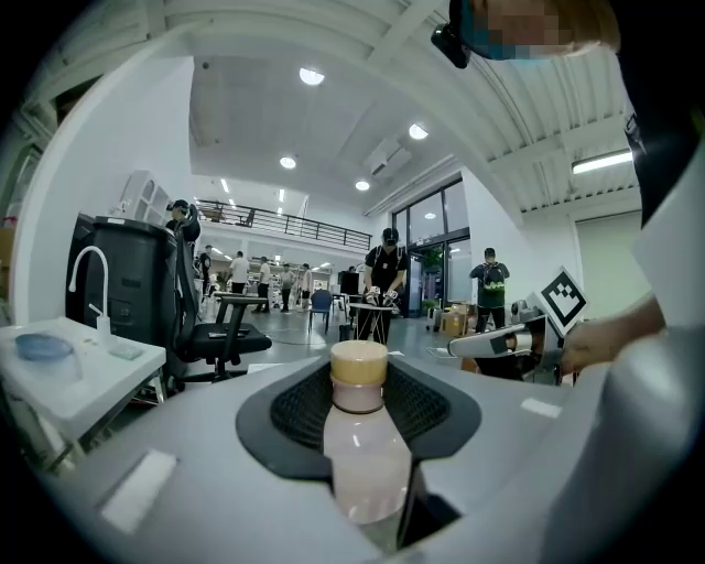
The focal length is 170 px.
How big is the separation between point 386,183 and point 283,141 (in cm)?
386.6

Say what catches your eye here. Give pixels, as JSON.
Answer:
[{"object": "pale pink bottle", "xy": [364, 463]}]

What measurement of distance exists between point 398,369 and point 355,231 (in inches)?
263.31

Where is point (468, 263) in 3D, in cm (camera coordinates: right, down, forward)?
(300.5, -38.9, 389.3)

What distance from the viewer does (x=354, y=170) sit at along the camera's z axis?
5269mm

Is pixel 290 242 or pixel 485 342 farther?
pixel 290 242

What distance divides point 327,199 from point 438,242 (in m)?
4.498

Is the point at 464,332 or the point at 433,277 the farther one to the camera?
the point at 433,277

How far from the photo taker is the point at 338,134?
397.7cm

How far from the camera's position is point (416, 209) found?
5.555m

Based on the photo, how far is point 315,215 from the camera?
6.014 metres

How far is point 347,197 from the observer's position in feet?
21.144

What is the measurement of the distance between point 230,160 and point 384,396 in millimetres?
6959

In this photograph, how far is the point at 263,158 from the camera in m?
4.332

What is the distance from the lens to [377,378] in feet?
0.264

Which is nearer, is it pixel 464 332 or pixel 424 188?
pixel 464 332

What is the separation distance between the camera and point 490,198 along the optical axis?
2.979 metres

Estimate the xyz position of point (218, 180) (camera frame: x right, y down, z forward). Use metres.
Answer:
(-4.923, -3.564, 4.476)
